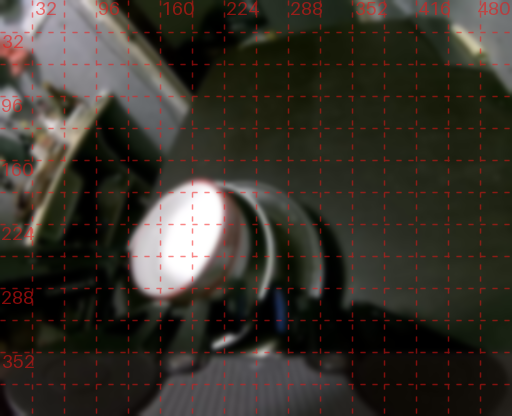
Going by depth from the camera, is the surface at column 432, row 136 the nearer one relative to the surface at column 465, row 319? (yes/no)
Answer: No
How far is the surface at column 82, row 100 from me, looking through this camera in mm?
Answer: 885
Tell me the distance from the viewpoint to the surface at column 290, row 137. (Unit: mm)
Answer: 280
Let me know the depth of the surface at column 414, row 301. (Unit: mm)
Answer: 151
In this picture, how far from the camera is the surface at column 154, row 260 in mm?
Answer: 155
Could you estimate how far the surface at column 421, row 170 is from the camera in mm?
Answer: 194
